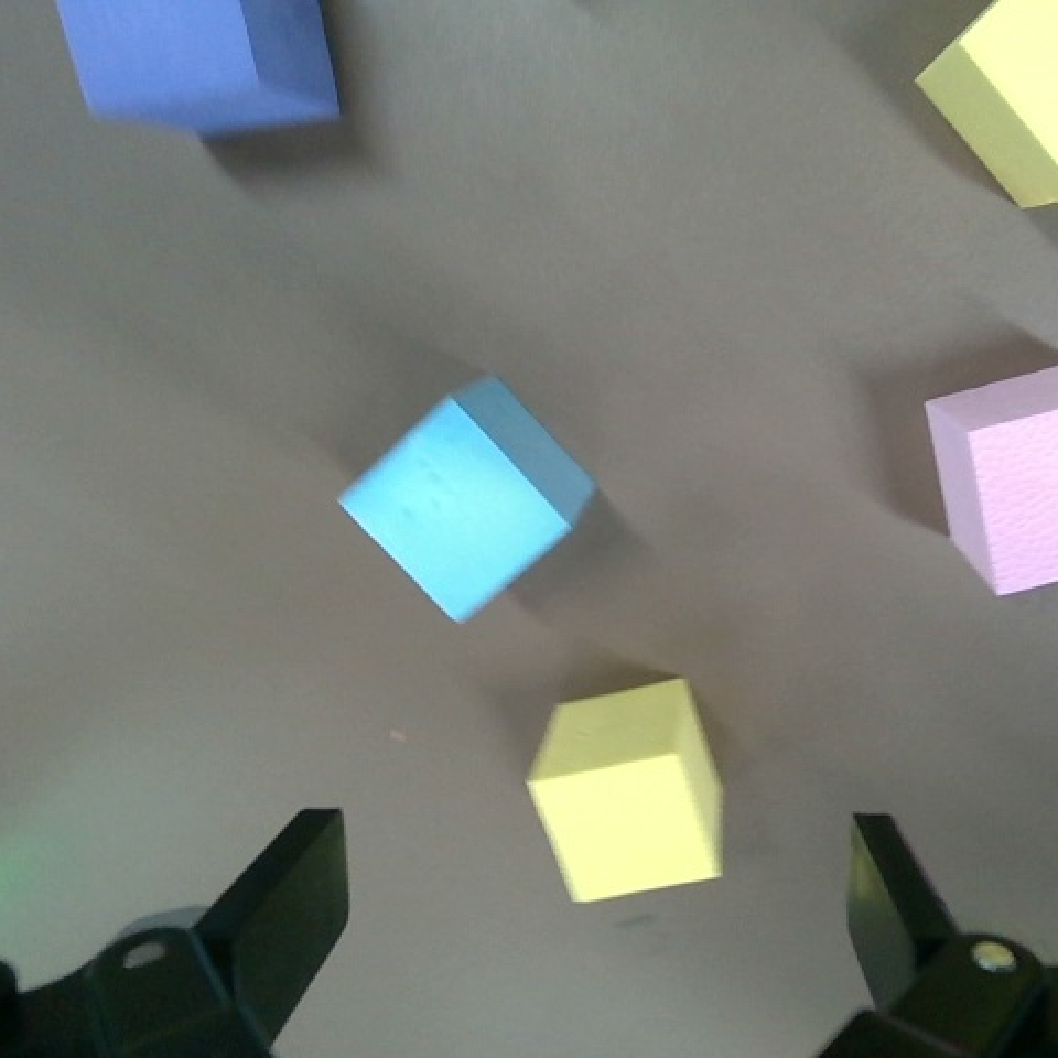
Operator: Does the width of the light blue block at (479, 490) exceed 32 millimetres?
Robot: Yes.
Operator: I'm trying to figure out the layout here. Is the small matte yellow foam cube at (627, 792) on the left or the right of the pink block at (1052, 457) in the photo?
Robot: Left.
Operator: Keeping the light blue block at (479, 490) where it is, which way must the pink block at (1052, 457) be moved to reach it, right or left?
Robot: Left.
